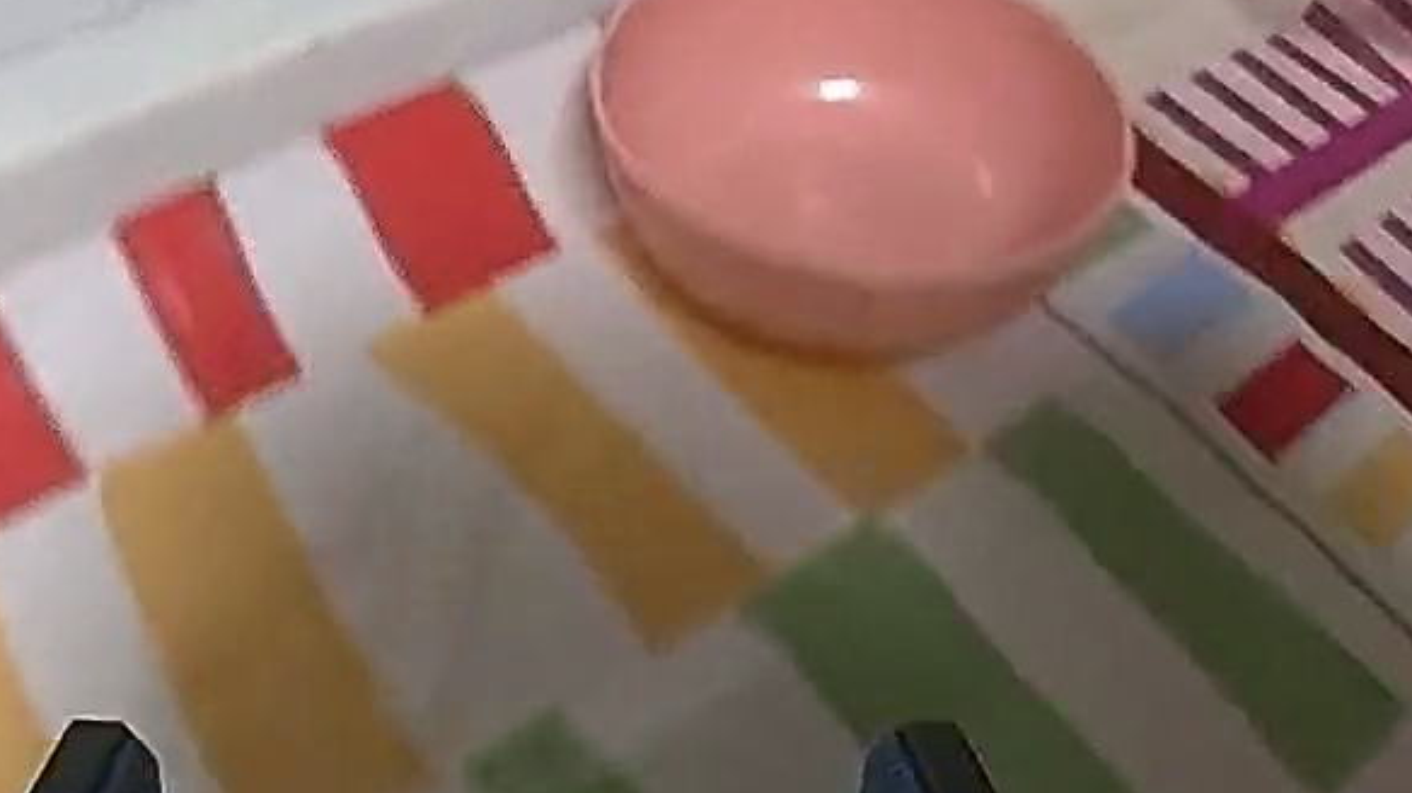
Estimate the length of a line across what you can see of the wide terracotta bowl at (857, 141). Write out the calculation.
Real span ≈ 11.8 cm
Edge pixels: (603, 149), (1130, 149)
Span in pixels = 1130 − 603 = 527 px
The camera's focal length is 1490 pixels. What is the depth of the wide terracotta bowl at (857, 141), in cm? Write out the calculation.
Depth = focal length × real span ÷ span in pixels = 1490 × 11.8 ÷ 527 = 33.4 cm
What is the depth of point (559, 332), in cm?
33.2
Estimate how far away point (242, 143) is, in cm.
34.3
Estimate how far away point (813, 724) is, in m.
0.264
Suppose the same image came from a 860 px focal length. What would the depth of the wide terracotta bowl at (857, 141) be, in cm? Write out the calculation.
Depth = focal length × real span ÷ span in pixels = 860 × 11.8 ÷ 527 = 19.3 cm
